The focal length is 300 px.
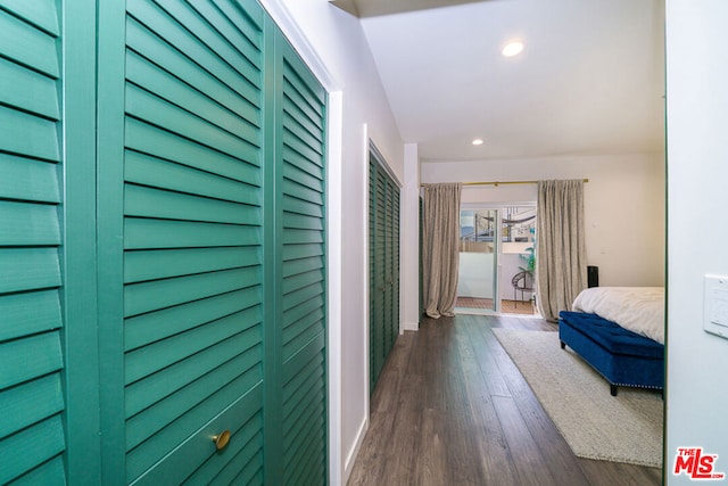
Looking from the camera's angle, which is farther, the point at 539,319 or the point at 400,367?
the point at 539,319

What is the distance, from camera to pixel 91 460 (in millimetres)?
433

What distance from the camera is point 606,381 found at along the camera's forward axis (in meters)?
2.63

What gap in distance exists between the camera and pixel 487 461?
1714 millimetres

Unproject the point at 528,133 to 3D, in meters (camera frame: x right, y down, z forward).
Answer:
(2.10, -1.40, 3.77)

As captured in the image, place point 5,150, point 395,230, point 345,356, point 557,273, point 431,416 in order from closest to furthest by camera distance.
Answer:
point 5,150 < point 345,356 < point 431,416 < point 395,230 < point 557,273

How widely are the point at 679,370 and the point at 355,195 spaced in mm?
1443

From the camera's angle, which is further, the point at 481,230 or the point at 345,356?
the point at 481,230

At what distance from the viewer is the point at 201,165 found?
0.64m

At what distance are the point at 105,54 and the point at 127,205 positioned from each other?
228mm

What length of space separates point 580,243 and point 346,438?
475 cm

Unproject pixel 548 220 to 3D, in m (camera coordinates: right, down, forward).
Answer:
(2.94, -0.36, 4.69)

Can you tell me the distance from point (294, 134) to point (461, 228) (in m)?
4.67

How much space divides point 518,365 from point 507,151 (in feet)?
10.3

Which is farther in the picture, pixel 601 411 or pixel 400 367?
pixel 400 367

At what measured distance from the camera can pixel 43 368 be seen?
38 centimetres

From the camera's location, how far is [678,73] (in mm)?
833

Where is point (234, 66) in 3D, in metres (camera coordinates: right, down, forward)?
(-0.32, -0.44, 0.74)

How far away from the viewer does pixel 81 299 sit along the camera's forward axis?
42 centimetres

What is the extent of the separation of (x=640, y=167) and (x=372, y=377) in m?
5.33

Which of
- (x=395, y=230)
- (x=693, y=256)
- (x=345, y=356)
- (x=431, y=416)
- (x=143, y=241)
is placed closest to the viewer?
(x=143, y=241)

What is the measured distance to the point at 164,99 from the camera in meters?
0.56

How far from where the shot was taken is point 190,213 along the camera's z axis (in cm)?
62
